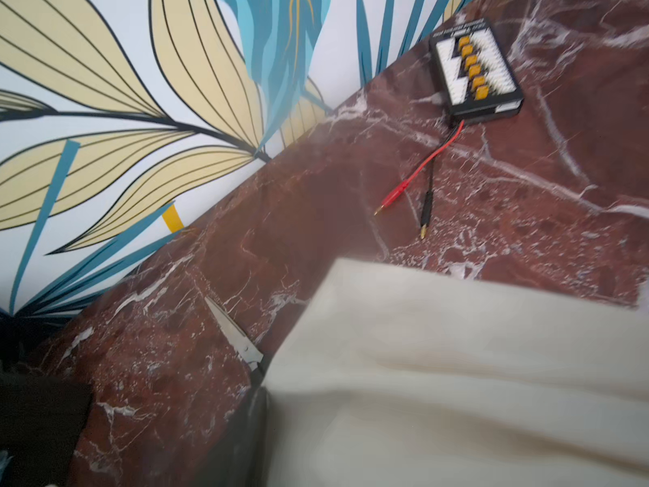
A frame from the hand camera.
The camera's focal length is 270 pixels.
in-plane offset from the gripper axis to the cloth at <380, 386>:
right by 5 cm, then down by 10 cm
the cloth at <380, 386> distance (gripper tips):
14 cm
